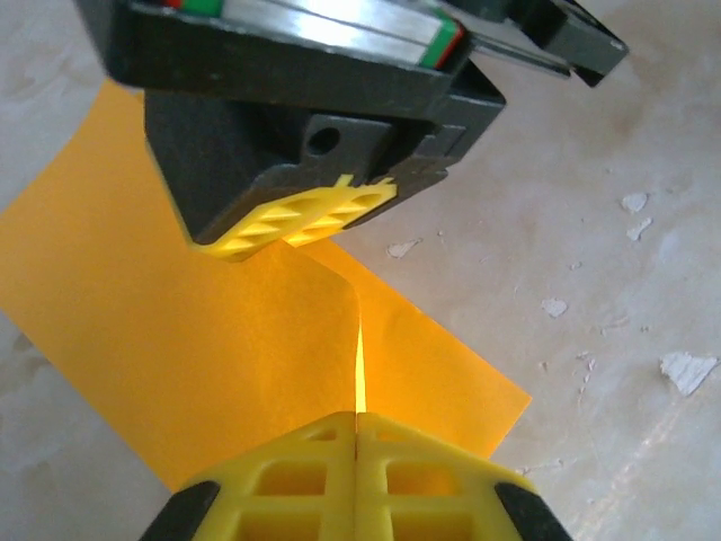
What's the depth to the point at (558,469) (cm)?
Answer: 13.4 cm.
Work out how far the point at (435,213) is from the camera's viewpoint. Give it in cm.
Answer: 15.9 cm.
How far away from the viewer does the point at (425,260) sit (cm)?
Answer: 15.5 cm.
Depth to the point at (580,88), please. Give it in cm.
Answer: 16.5 cm.
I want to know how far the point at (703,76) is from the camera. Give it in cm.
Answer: 16.1 cm.
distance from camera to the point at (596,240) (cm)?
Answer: 15.0 cm.
